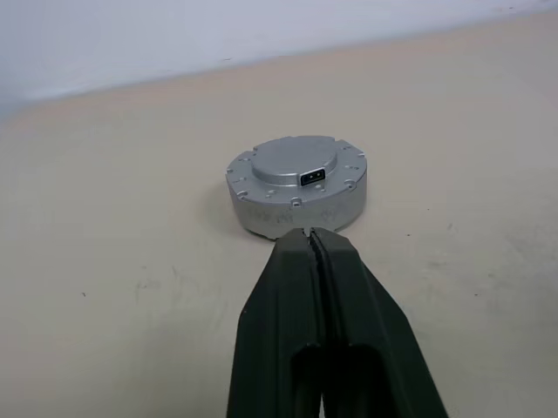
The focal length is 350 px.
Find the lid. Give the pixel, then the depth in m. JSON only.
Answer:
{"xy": [294, 162], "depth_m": 0.203}

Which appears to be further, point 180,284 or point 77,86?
point 77,86

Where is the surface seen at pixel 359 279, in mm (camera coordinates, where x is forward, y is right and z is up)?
(69, 16, -14)

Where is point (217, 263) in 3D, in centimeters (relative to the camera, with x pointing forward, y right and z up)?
(19.2, -3.4, -3.0)

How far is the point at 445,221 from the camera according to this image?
7.54 inches

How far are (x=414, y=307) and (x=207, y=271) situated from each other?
0.348 ft

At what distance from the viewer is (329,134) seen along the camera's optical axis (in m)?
0.309

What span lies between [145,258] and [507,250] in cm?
19.6

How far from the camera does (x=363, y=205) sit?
208mm

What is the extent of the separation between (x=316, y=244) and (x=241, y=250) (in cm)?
12.3

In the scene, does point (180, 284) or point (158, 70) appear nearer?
point (180, 284)

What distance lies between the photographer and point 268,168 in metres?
0.202

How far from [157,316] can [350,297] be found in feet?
0.423

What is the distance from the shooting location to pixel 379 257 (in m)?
0.178

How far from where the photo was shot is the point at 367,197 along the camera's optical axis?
0.732 feet

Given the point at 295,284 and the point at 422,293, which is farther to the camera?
the point at 422,293

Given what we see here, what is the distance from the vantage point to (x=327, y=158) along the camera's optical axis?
0.662 ft

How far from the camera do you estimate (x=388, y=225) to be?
0.198 metres
